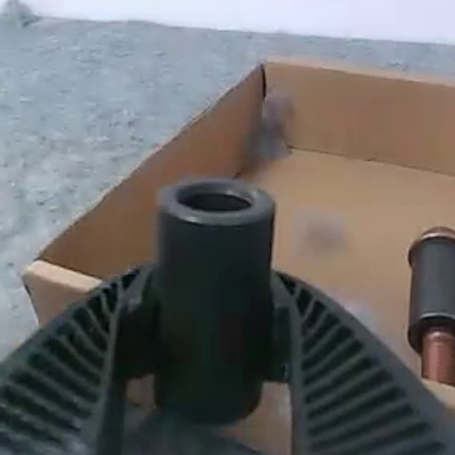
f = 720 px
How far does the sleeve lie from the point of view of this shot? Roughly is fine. approximately 11 centimetres
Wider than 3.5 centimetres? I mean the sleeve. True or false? false
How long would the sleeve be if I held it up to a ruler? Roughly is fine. approximately 4 centimetres
